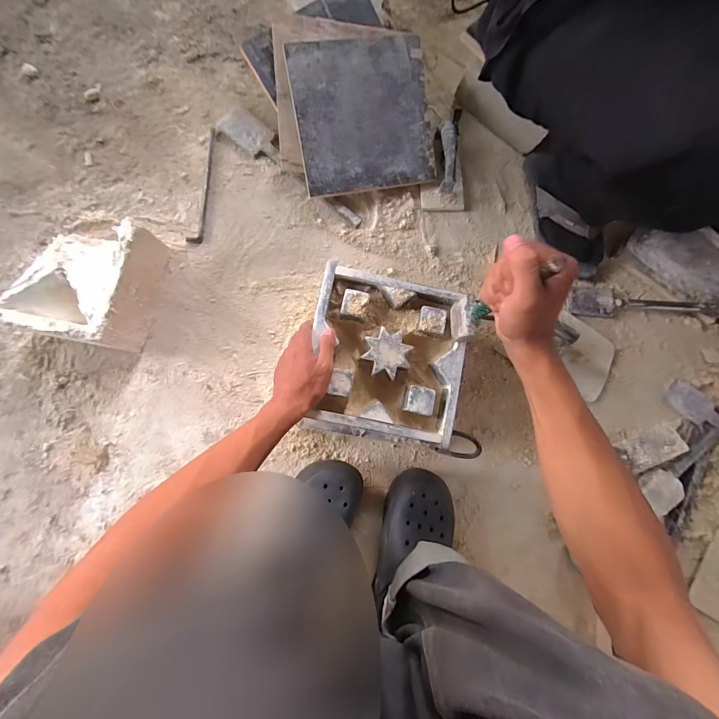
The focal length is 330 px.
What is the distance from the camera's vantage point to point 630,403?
66.5cm

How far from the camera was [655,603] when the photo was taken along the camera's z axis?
259 mm

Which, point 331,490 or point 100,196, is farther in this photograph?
point 100,196

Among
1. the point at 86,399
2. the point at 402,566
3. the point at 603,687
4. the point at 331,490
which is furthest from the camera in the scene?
the point at 86,399

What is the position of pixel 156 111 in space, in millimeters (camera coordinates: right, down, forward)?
(-394, -481, 643)

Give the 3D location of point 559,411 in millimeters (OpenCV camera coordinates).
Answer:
(187, 49, 309)

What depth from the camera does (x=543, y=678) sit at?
196 mm

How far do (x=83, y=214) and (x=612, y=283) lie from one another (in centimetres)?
103.8

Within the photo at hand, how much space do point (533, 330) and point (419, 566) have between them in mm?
307

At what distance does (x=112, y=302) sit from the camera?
0.500m

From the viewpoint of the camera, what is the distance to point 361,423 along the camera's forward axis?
47.0 centimetres

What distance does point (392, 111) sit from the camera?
61.0 centimetres

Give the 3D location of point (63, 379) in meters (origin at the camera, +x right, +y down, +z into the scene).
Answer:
(-0.513, 0.034, 0.573)

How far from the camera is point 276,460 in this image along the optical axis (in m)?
0.579

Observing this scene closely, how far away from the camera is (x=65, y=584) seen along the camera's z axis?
0.207 m

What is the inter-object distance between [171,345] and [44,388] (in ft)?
0.733

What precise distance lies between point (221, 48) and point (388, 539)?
966mm

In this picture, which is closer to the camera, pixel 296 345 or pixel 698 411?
pixel 296 345

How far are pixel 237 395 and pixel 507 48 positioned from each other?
67.9 cm

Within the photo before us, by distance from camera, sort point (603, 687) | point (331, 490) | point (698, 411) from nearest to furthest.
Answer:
point (603, 687) → point (331, 490) → point (698, 411)

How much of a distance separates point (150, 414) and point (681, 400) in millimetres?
988

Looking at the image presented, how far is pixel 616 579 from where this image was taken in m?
0.284

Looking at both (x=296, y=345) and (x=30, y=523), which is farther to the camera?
(x=30, y=523)
